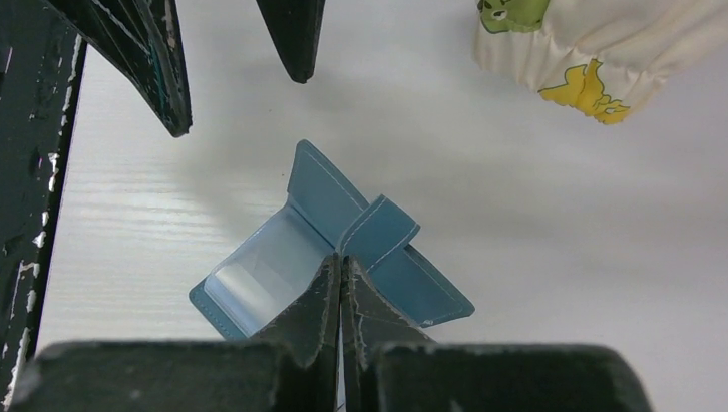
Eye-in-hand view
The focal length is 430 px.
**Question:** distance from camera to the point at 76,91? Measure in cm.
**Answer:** Approximately 26.4cm.

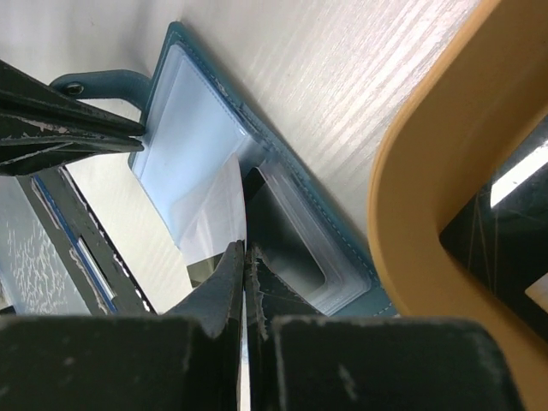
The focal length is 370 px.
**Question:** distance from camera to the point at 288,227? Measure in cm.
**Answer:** Approximately 14.4cm.

